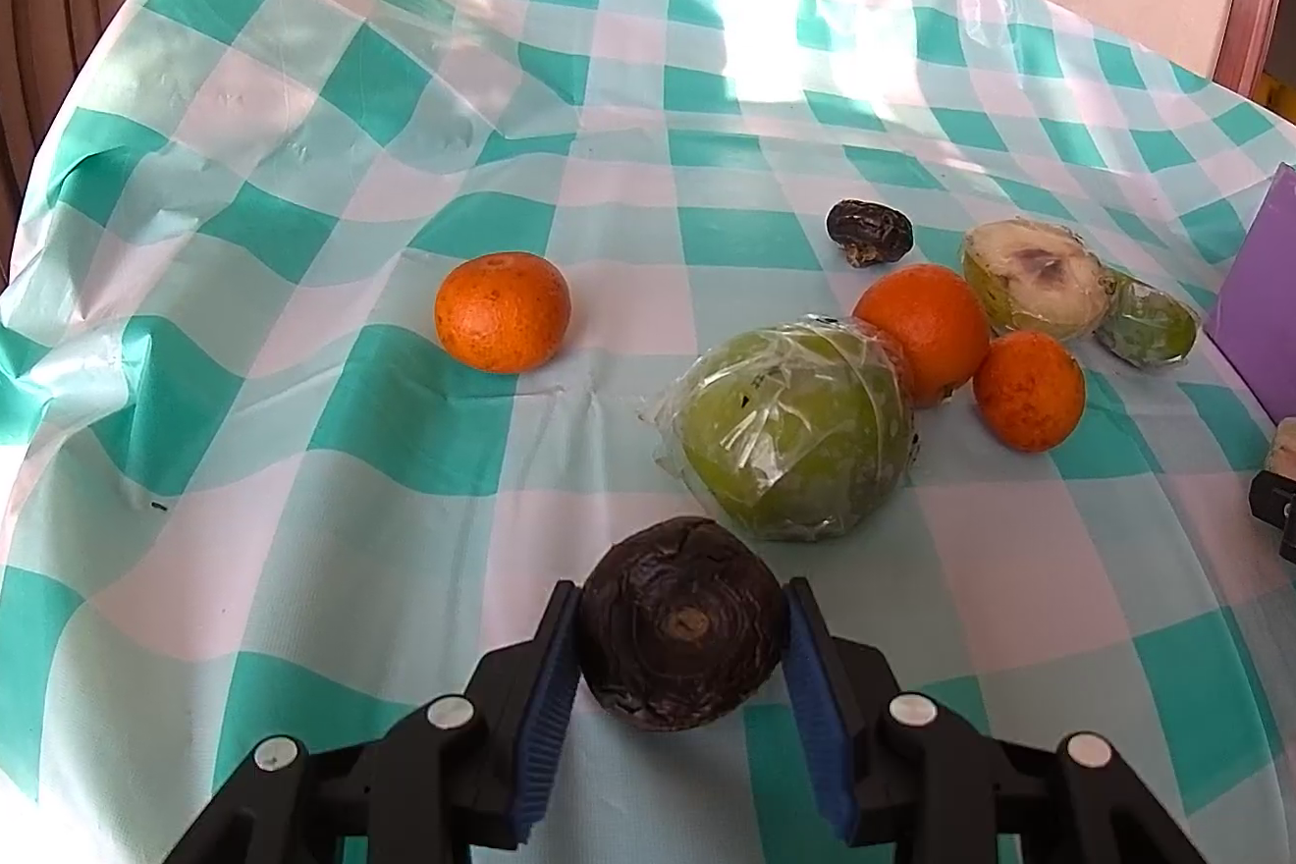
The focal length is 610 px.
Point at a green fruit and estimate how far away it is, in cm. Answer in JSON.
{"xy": [787, 421], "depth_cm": 13.5}
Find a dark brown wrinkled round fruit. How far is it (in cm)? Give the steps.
Location: (678, 612)
Edge pixels: (633, 535), (723, 715)
Size in the image = √((723 − 633)² + (715 − 535)²) = 201 px
Physical size ≈ 3.8 cm
Distance from the camera = focal length × physical size ÷ size in the image = 610 × 3.8 ÷ 201 = 11.5 cm
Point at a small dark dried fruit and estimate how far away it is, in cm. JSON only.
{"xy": [870, 231], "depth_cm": 22.3}
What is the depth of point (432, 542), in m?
0.139
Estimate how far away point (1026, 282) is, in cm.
19.4
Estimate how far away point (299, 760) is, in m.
0.061
